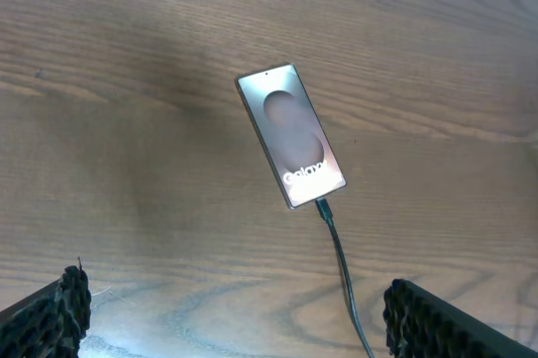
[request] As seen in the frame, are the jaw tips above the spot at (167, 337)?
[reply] yes
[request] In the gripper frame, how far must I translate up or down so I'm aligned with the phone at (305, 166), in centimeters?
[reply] down by 7.7
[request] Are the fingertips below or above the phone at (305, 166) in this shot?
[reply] below
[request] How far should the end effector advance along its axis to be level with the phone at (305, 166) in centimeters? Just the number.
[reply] 27.3
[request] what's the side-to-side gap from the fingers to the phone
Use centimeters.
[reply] right by 6.9
